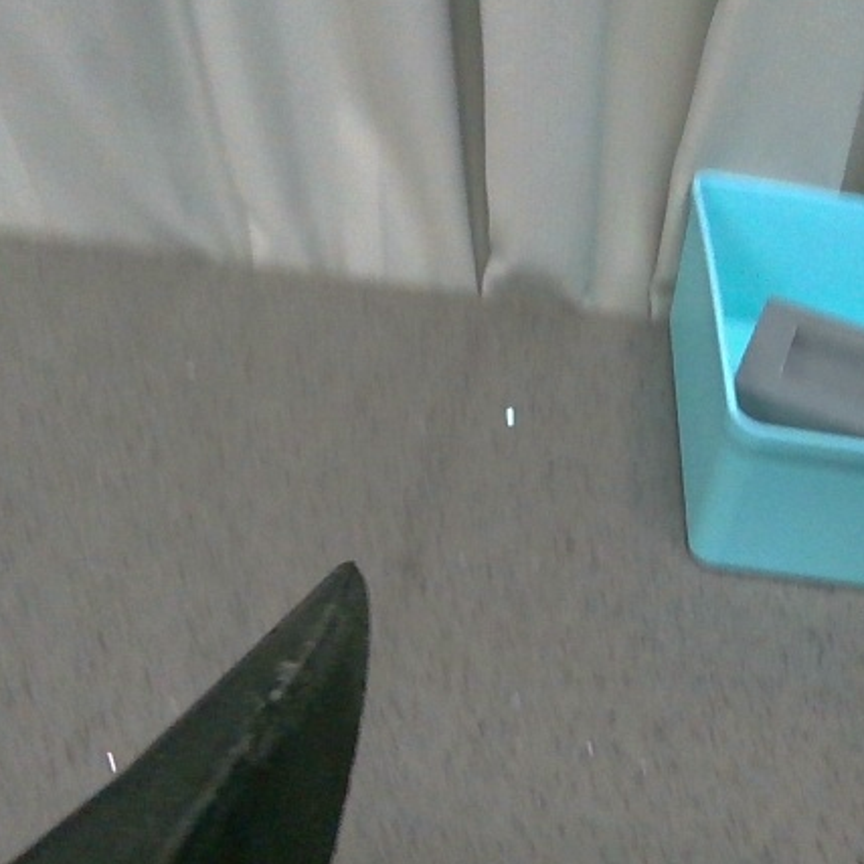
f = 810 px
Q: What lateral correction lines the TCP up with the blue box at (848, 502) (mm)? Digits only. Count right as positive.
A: 131
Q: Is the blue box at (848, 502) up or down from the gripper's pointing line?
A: down
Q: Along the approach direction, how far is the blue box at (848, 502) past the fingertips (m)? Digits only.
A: 0.215
